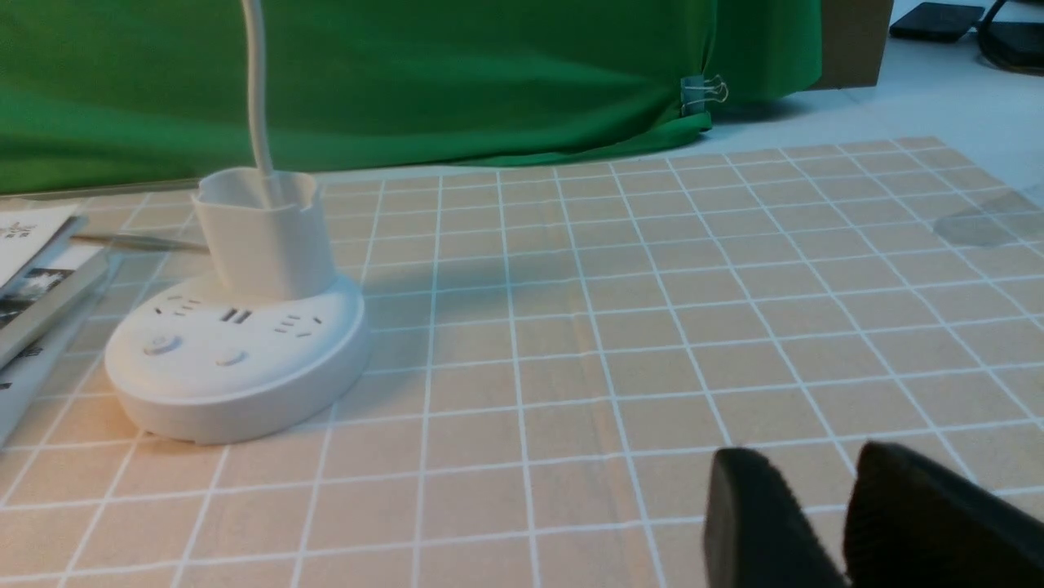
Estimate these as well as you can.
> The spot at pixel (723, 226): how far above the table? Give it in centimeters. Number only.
0
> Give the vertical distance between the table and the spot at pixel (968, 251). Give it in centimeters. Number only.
0
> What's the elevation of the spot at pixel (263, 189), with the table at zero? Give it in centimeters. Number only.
8
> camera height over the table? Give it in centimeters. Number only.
25
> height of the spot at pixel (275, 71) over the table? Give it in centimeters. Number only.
8
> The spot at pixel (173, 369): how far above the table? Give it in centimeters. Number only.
3
